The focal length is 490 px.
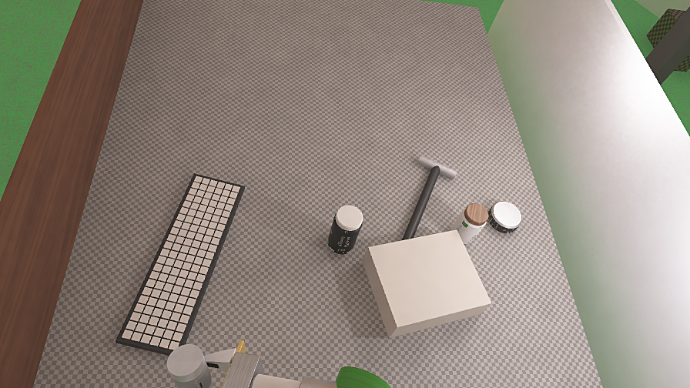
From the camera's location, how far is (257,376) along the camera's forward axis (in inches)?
25.20

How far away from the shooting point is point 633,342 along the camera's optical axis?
1.151m

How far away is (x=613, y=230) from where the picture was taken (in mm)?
1235

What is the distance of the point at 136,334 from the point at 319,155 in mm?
629

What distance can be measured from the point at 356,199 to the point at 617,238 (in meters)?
0.654

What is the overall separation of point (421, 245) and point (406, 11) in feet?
3.302

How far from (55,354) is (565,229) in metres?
1.305

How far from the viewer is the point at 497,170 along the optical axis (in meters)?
1.428

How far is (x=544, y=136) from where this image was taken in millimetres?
1556

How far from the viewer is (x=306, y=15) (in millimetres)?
1677

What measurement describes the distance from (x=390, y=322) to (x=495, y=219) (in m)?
0.424

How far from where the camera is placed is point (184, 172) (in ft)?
4.075

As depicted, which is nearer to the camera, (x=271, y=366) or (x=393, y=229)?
(x=271, y=366)

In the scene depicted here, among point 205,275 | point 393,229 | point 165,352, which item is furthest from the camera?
point 393,229

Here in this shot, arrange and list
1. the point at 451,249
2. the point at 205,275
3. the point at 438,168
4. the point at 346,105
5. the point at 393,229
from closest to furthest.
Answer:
the point at 205,275 → the point at 451,249 → the point at 393,229 → the point at 438,168 → the point at 346,105

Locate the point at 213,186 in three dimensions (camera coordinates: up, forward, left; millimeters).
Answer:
(18, 1216, 323)

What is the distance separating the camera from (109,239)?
1108mm

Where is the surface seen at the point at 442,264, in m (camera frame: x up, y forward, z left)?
(-0.162, 1.138, -0.224)

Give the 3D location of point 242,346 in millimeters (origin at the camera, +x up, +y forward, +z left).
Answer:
(-212, 684, 142)

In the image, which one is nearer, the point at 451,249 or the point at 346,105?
the point at 451,249

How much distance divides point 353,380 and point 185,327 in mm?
524

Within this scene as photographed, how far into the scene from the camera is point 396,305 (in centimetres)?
106.1

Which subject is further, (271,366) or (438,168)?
(438,168)
